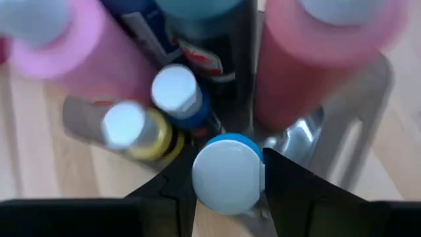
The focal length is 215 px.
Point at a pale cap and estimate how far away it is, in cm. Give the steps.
Pixel: (226, 172)
Endpoints: (228, 133), (228, 215)
Apparent span = 215 - 133 = 82 px
Real span ≈ 3.1 cm
Distance from the camera = focal length * real span / apparent span = 215 * 3.1 / 82 = 8.1 cm
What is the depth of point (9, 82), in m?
0.28
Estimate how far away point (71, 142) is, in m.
0.24
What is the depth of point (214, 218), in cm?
19.9
